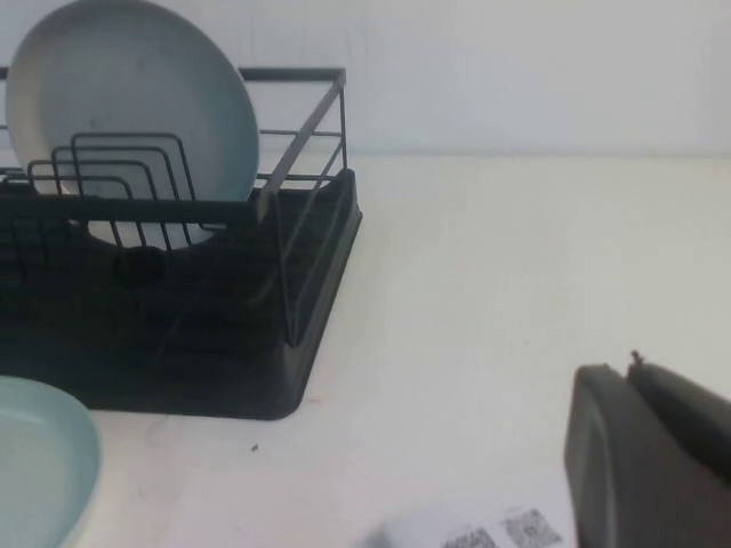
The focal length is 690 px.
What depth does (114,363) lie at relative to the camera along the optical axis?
15.10 inches

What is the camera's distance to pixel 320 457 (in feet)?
1.153

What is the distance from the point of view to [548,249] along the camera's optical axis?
55.6 centimetres

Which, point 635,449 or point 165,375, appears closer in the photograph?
point 635,449

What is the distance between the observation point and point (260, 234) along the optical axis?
496 millimetres

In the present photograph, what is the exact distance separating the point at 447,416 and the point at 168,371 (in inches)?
6.06

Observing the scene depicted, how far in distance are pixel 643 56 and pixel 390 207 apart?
0.959ft

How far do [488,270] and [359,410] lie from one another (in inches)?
7.59

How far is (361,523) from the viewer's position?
0.312 m

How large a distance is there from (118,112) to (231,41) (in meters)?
0.286

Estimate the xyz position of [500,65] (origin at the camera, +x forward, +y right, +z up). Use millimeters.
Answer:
(703, 146, 220)

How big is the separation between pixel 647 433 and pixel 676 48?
68.8 cm

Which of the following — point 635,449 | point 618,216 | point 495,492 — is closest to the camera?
point 635,449

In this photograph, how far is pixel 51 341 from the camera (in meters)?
0.397

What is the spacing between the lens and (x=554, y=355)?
42.5cm

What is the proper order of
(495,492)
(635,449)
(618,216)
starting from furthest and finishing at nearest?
1. (618,216)
2. (495,492)
3. (635,449)

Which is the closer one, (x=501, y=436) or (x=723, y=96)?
(x=501, y=436)

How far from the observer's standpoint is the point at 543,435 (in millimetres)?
361

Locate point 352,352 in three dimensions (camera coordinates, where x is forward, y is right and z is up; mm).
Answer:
(435, -2, -45)

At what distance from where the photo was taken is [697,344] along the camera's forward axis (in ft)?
1.416

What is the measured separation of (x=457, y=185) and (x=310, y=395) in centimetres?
36.0

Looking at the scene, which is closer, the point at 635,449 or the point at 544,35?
the point at 635,449

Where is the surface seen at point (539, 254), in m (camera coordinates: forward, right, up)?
(0.551, 0.146, 0.022)
